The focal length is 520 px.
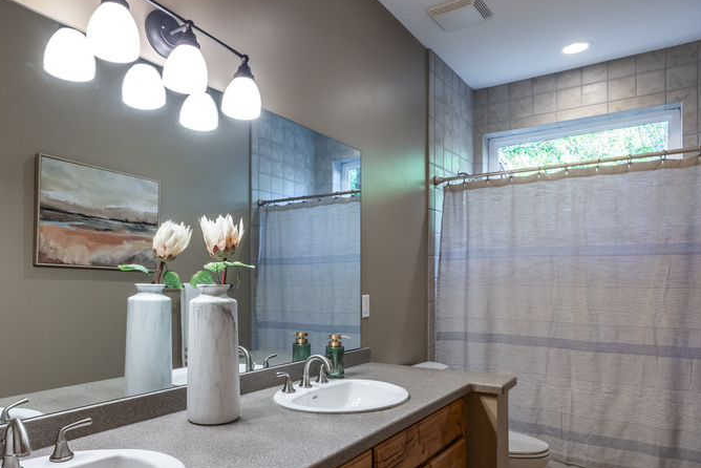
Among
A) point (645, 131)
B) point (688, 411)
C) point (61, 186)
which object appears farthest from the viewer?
point (645, 131)

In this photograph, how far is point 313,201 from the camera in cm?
215

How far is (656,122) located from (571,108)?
0.47m

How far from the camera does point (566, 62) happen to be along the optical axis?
341 centimetres

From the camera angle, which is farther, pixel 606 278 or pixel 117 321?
pixel 606 278

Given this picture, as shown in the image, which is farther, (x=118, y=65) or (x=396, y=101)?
(x=396, y=101)

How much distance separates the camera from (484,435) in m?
1.94

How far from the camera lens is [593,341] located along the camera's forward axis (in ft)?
9.11

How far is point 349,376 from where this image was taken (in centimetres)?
206

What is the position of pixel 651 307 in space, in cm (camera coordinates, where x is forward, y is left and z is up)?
(269, -144, -37)

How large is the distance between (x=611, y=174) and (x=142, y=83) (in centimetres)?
235

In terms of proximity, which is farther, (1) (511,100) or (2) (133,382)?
(1) (511,100)

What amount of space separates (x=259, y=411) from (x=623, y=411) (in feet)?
6.79

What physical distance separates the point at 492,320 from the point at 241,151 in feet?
6.15

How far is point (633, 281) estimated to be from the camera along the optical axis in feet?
8.99

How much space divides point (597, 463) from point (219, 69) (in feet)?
8.47

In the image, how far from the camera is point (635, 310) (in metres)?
2.72

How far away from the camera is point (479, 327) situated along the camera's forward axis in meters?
3.04

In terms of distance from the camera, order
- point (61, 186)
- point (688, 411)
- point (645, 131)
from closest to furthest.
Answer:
point (61, 186) → point (688, 411) → point (645, 131)

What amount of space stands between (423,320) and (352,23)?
1626 millimetres

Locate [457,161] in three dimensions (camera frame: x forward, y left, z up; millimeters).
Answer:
(3571, -678, 464)

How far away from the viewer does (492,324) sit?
3.02 m

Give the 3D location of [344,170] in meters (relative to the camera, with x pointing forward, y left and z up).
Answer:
(2.38, 0.03, 0.28)
